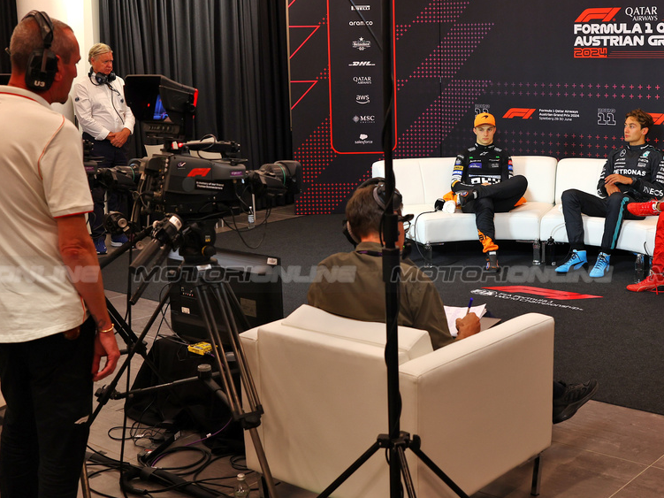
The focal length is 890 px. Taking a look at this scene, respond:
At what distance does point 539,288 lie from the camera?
5.91 m

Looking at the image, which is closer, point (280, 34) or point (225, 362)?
point (225, 362)

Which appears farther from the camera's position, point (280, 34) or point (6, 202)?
point (280, 34)

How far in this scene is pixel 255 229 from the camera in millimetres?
8160

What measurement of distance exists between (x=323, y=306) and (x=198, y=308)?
98cm

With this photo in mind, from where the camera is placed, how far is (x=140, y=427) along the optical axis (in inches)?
147

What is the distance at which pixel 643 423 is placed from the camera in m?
3.61

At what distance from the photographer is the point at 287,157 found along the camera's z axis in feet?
30.5

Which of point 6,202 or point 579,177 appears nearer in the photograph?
point 6,202

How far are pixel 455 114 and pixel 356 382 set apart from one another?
580 centimetres

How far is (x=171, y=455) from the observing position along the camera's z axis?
3.45m

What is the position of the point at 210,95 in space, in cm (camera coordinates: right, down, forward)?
(-113, -144, 842)

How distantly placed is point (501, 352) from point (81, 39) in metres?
6.08

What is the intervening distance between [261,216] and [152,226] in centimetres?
616

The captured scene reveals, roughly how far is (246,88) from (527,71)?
277cm

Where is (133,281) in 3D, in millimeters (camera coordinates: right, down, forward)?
(-1324, 221, 6003)

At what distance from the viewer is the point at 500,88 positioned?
772cm

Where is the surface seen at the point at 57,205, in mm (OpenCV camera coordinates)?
(-684, -107, 2246)

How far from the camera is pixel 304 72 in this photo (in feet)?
27.2

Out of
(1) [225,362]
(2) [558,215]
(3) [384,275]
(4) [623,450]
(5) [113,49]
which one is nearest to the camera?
(3) [384,275]

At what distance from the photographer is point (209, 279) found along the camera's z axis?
290 centimetres

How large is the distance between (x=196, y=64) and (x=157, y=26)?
1.63ft

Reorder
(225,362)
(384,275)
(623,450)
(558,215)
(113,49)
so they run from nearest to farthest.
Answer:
1. (384,275)
2. (225,362)
3. (623,450)
4. (558,215)
5. (113,49)
